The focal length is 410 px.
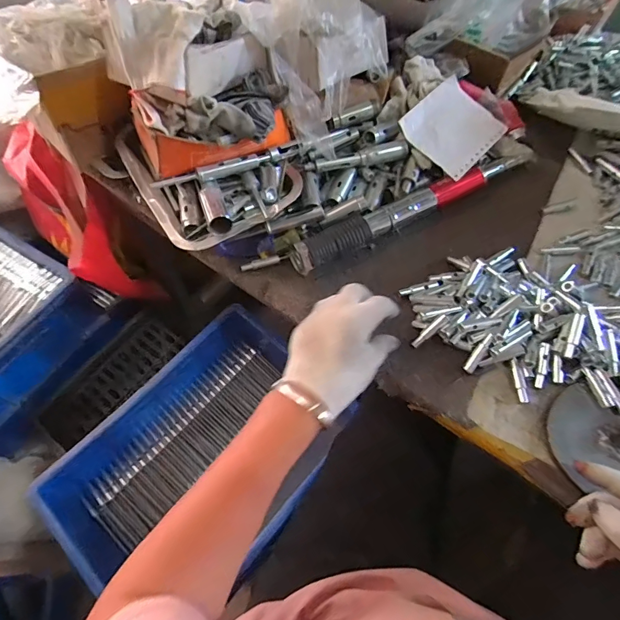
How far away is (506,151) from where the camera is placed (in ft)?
2.032

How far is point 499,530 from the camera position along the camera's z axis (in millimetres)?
601

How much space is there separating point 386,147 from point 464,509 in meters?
0.563

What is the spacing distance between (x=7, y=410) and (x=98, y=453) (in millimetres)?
246

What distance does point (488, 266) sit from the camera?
0.532 metres

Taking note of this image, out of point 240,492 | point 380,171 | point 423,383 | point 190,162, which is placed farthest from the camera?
point 380,171

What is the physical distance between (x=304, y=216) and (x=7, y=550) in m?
1.005

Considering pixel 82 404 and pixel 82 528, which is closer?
pixel 82 528

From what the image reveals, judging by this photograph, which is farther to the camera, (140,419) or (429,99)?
(140,419)

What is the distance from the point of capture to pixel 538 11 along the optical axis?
68.9 cm

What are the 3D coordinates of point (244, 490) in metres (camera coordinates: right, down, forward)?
(-0.056, 0.152, 0.347)

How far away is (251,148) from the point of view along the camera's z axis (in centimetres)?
52.8

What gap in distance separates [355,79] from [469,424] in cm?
49.0

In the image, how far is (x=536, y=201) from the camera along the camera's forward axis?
0.589m

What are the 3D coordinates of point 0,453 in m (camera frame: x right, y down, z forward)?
(-0.618, 0.286, 0.819)

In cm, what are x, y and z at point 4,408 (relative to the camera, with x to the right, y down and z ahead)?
(-55.8, 17.9, 75.0)

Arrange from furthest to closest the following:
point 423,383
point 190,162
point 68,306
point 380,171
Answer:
point 68,306 → point 380,171 → point 190,162 → point 423,383

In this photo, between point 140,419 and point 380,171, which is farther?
point 140,419

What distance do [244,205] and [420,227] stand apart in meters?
0.238

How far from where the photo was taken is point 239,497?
346 mm

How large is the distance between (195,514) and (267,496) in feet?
0.197

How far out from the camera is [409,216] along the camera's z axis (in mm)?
555

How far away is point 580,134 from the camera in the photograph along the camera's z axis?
2.206 feet
